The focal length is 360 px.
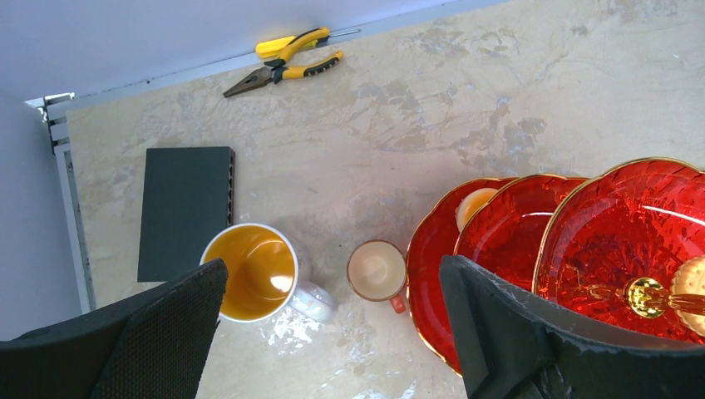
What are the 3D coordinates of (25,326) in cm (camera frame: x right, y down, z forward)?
(-34.9, 12.9, 37.1)

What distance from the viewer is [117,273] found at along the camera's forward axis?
1.398ft

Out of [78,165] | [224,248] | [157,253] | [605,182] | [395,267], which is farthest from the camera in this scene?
[78,165]

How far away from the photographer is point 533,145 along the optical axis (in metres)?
0.465

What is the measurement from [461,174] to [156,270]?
1.251 feet

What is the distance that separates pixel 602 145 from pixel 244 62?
488mm

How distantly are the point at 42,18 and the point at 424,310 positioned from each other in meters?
0.506

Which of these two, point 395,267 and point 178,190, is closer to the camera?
point 395,267

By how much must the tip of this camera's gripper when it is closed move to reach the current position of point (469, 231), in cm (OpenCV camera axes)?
(9.0, -0.4, 11.4)

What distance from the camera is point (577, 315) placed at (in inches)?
3.38

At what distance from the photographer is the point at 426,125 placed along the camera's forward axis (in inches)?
18.35

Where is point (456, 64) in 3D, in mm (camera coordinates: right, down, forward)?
(133, -188, 482)

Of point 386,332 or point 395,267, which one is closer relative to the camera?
point 395,267

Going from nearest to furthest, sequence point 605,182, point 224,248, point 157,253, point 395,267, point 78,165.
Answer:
point 605,182 → point 224,248 → point 395,267 → point 157,253 → point 78,165

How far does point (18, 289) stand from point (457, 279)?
47.2cm

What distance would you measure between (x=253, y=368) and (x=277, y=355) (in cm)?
3.0

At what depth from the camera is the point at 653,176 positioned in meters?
0.207

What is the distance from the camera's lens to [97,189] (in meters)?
0.443

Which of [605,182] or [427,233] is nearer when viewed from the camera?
[605,182]

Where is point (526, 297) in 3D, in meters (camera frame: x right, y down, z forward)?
(0.046, 0.026, 0.098)

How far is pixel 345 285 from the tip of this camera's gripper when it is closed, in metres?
0.291

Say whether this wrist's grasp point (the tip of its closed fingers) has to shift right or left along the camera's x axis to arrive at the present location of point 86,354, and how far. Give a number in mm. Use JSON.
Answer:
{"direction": "left", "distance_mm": 47}

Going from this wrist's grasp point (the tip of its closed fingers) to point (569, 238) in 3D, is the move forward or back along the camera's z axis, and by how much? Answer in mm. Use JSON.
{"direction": "forward", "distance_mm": 54}

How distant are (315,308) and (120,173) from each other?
31.8 cm

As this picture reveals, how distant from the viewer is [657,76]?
48.5 cm

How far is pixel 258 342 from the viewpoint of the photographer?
0.417 meters

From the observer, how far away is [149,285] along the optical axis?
1.384 ft
